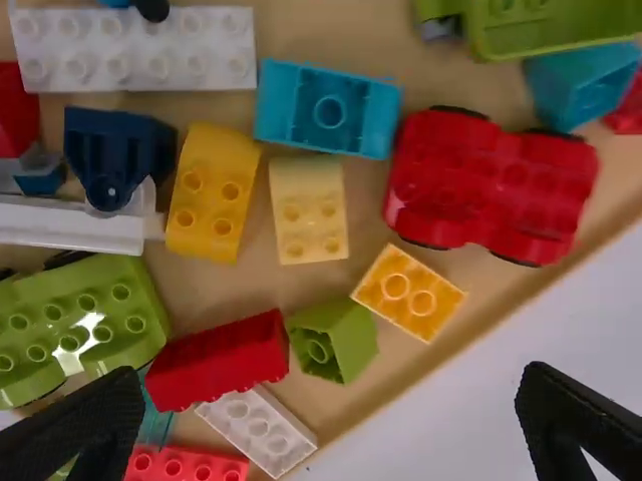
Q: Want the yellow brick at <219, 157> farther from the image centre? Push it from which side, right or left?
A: right
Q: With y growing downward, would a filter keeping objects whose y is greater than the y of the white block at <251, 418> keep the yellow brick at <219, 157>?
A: no
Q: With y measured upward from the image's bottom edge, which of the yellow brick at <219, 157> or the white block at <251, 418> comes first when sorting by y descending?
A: the yellow brick
